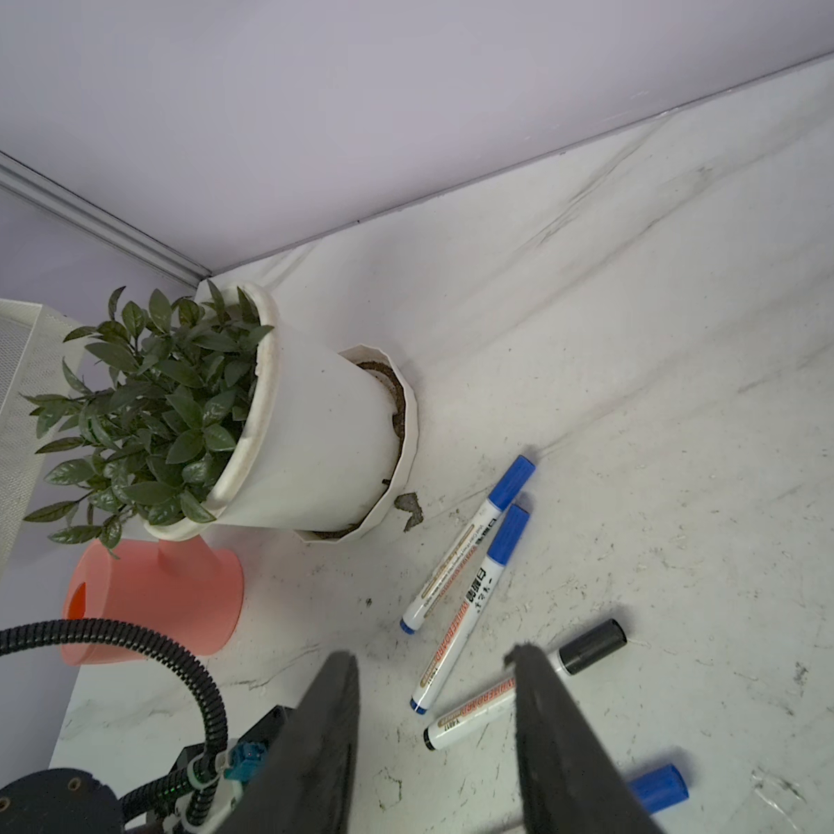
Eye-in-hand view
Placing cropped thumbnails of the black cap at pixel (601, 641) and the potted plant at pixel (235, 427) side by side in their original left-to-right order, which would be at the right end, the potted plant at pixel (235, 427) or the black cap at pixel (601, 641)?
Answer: the black cap
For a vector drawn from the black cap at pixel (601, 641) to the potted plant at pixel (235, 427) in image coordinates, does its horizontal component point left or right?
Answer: left
